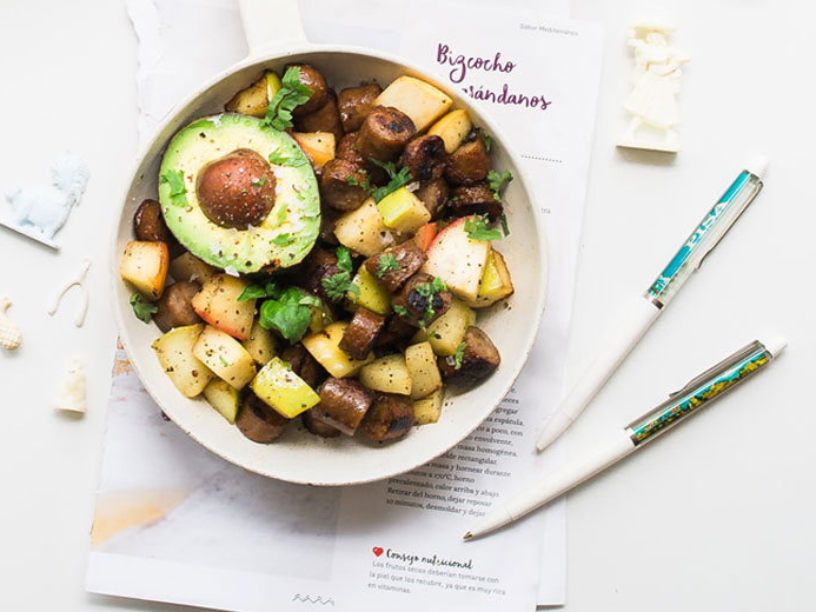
longest dimension the small white decorative figurine located at <652, 90>
Around 2.0 in
is the cooked vegetable salad thinner than 3 in across
Reply YES or NO.
NO
the pen barrel located at <701, 392>, width
Around 0.5 in
How wide does the avocado half measure?
Around 2.5 in
Where along the depth axis is the cooked vegetable salad, counting from the camera?
Around 17.4 in
